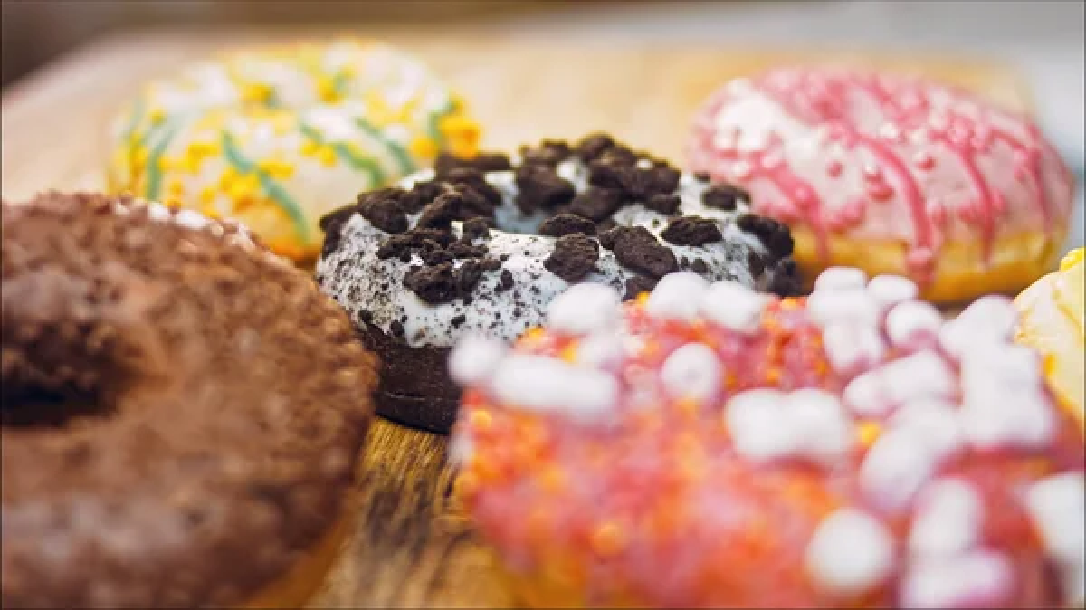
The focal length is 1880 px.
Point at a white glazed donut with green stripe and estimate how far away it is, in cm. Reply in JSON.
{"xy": [286, 134], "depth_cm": 43.1}
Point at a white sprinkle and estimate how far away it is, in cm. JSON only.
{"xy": [554, 386], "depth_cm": 29.0}
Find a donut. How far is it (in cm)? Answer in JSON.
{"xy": [523, 250], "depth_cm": 35.7}
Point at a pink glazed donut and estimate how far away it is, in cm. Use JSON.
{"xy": [893, 176], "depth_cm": 41.3}
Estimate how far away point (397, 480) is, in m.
0.35
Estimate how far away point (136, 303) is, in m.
0.30
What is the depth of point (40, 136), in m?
0.52
